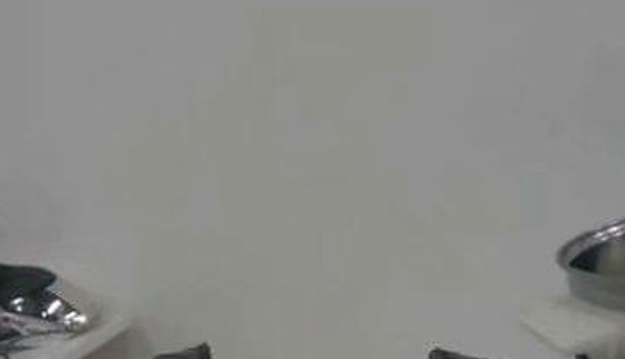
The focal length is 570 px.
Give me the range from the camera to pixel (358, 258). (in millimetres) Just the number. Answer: 722
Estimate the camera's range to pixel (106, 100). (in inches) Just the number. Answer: 29.7
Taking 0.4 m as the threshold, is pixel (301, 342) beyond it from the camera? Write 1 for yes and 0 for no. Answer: 1
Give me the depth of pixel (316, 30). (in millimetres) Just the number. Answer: 726
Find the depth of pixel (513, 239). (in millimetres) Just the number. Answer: 702
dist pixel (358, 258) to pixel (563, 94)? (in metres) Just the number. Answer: 0.318
